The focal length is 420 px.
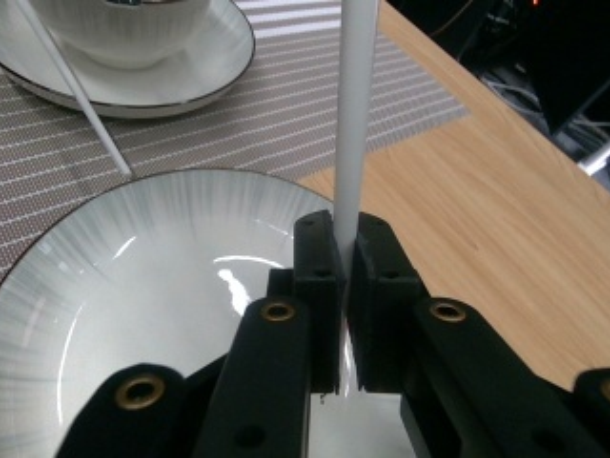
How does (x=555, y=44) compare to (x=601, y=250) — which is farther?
(x=555, y=44)

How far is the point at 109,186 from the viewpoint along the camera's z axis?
0.23 meters

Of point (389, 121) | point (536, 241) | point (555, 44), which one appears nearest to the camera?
point (536, 241)

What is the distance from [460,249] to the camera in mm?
285

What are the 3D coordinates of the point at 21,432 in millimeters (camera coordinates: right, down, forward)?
(-97, 70, 139)

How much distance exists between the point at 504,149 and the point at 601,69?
1.30 metres

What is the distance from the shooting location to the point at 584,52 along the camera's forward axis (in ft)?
4.68

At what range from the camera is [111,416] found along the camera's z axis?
0.170 ft

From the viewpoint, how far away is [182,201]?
0.20 meters

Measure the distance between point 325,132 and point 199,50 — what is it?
114 mm

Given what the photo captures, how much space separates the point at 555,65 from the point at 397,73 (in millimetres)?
1505

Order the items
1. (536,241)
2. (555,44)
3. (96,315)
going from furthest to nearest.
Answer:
(555,44)
(536,241)
(96,315)

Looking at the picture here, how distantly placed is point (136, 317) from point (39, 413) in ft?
0.16

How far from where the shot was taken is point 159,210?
19.8cm

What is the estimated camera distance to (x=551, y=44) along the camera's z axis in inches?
63.22

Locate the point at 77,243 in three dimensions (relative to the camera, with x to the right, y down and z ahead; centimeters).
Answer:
(-9.7, 0.6, 17.3)

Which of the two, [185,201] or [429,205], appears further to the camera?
[429,205]

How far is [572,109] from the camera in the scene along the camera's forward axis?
1.41 metres

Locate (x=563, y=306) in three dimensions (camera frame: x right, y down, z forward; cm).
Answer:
(17.5, 5.2, 28.2)

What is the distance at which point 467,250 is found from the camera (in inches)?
11.29

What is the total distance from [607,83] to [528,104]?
1.654 ft

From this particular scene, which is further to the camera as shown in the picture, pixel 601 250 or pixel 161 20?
pixel 601 250

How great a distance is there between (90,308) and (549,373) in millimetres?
253
